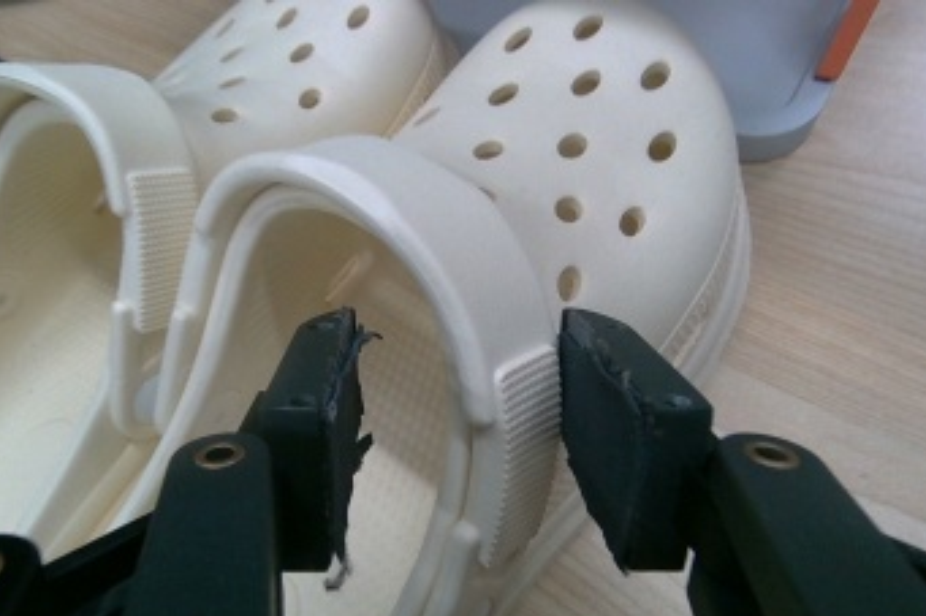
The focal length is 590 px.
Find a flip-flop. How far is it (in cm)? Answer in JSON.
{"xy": [547, 199], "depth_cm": 12.2}
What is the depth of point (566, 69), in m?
0.15
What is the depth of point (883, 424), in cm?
15.9
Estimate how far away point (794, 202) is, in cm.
19.3
